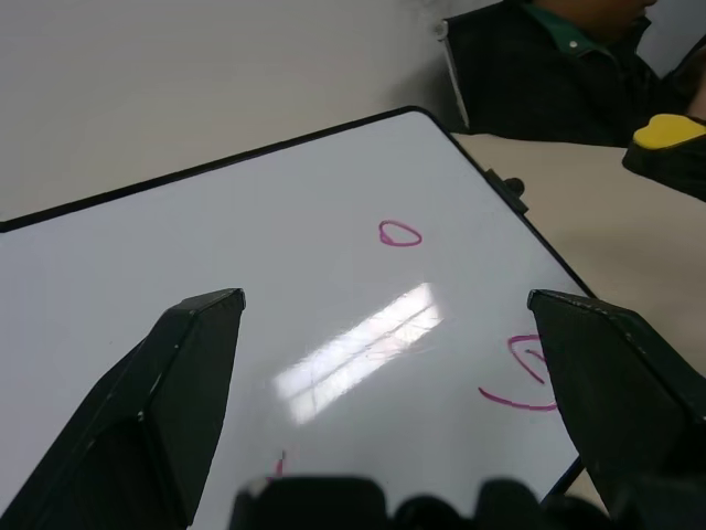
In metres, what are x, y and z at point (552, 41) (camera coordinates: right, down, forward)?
(0.337, -0.383, 0.742)

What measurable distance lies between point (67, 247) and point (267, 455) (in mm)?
108

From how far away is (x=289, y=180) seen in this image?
0.220m

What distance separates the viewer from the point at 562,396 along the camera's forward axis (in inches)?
3.56

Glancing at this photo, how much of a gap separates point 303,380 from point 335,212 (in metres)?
0.087

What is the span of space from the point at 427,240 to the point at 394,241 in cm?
2.0

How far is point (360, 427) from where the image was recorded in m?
0.175

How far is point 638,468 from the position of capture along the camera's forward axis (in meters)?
0.068

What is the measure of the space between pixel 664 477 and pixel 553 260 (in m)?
0.219

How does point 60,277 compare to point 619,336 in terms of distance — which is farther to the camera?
point 60,277

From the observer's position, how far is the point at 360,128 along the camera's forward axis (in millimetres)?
258

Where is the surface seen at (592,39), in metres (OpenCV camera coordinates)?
(0.410, -0.389, 0.746)

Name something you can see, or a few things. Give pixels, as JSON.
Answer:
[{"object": "seated person", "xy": [552, 55]}]

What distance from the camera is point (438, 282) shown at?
8.89 inches

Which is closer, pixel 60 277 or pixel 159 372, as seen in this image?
pixel 159 372

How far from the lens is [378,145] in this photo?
25.8 cm

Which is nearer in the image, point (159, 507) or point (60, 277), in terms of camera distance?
point (159, 507)

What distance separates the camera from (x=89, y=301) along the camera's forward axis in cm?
16.0
